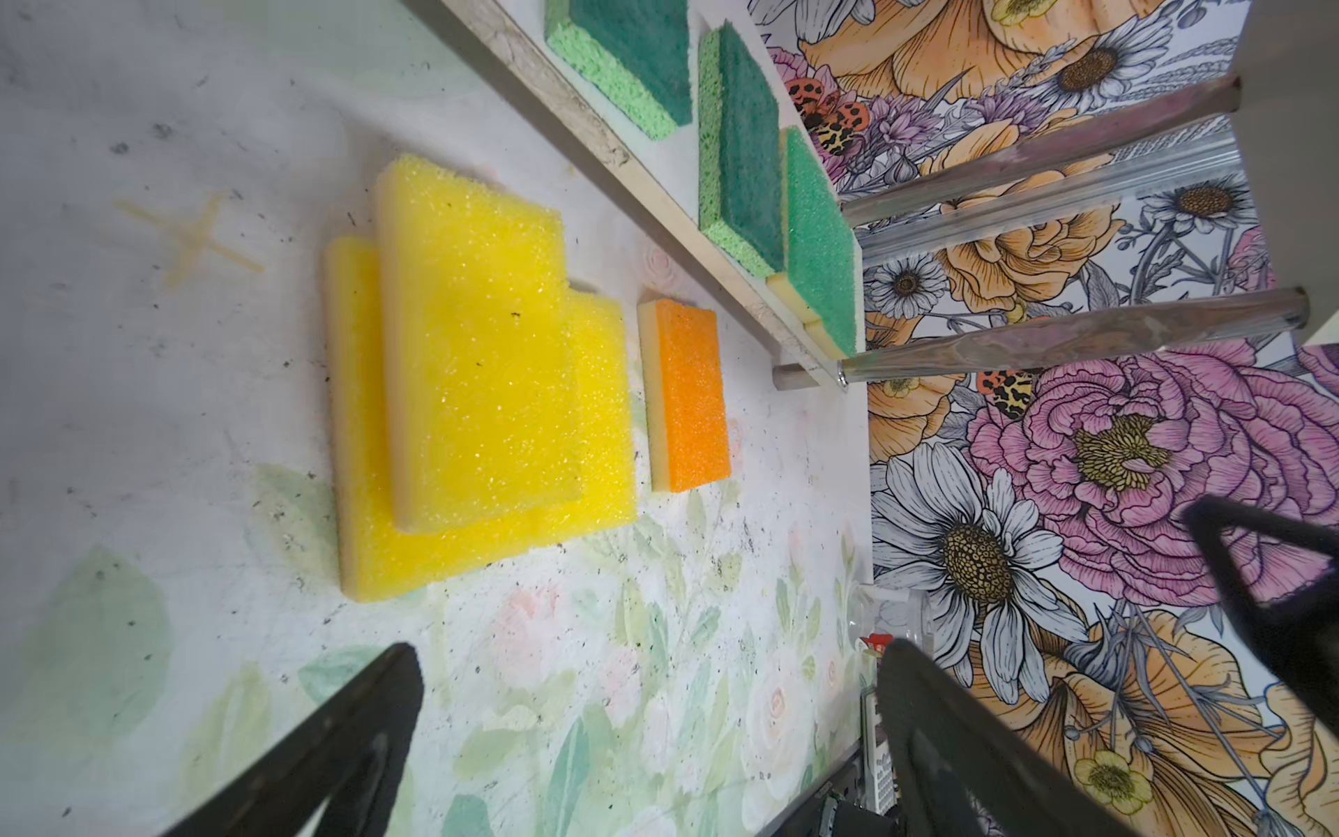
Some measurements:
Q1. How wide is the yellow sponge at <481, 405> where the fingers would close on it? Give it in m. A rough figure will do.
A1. 0.07 m.

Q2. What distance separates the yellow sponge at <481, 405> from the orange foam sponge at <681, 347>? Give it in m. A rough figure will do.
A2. 0.17 m.

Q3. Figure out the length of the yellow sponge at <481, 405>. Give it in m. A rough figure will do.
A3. 0.11 m.

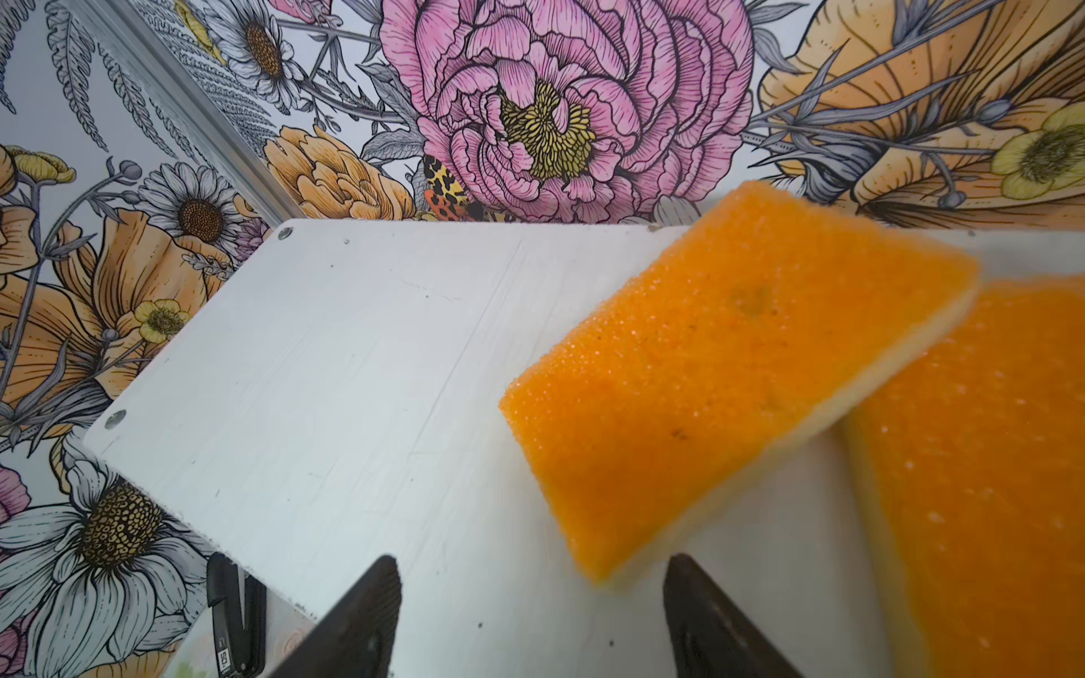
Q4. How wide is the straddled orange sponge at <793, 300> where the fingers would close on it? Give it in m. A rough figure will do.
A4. 0.07 m.

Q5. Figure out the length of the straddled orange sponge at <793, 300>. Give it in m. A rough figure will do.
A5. 0.12 m.

